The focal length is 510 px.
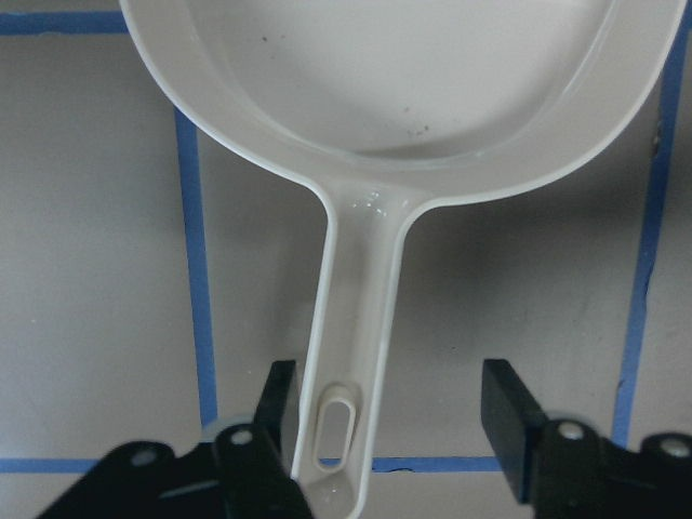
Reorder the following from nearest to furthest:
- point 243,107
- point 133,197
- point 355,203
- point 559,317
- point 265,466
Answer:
1. point 265,466
2. point 355,203
3. point 243,107
4. point 133,197
5. point 559,317

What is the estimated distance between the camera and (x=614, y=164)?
0.843 feet

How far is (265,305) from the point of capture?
0.27 metres

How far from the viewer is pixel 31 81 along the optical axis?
24.1 centimetres

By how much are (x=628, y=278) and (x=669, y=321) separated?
36 mm

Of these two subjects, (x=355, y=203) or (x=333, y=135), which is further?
(x=333, y=135)

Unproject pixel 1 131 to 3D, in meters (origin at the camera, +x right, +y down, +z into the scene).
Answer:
(-0.173, -0.062, 0.247)

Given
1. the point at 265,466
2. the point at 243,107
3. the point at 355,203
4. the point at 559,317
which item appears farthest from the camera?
the point at 559,317

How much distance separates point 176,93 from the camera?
0.634ft

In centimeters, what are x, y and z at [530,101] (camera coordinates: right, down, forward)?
(8.5, -7.6, 24.6)

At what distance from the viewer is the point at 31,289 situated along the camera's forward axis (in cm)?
26.6

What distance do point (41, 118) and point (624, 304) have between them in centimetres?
31.5

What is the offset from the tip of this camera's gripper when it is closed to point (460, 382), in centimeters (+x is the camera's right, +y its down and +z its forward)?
(4.8, 3.1, 12.5)

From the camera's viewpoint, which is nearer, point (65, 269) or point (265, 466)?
point (265, 466)

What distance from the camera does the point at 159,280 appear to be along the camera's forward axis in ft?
0.87

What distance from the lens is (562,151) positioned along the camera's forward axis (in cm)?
20.8

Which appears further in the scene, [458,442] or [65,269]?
[458,442]

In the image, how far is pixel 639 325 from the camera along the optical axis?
27.8cm

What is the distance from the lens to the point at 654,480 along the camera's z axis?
0.10 metres

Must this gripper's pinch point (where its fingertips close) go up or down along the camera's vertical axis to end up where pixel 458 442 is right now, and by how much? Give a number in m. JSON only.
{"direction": "down", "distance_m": 0.069}

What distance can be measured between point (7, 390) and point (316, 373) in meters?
0.20

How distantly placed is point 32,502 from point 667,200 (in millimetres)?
395

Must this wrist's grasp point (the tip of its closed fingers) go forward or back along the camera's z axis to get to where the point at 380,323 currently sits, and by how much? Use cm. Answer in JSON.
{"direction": "forward", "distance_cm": 4.1}

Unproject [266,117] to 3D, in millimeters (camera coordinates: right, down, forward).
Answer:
(-42, -67, 240)

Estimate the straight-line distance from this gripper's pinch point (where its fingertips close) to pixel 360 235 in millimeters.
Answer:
63

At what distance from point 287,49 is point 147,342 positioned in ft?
0.56

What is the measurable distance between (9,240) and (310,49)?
0.598 ft
